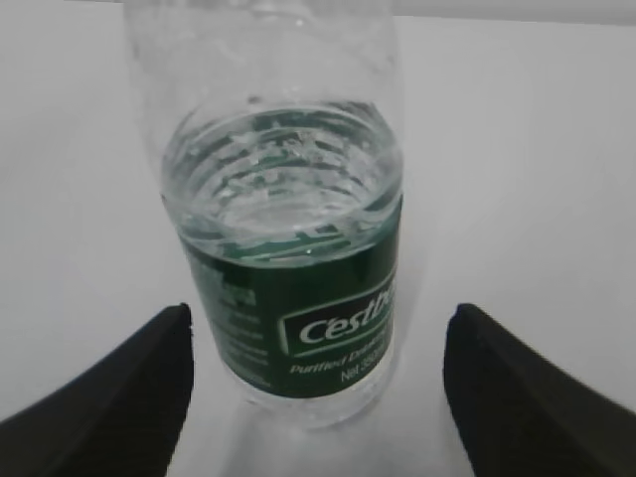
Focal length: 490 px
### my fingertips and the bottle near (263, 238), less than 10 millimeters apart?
no

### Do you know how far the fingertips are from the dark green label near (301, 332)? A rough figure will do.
4 millimeters

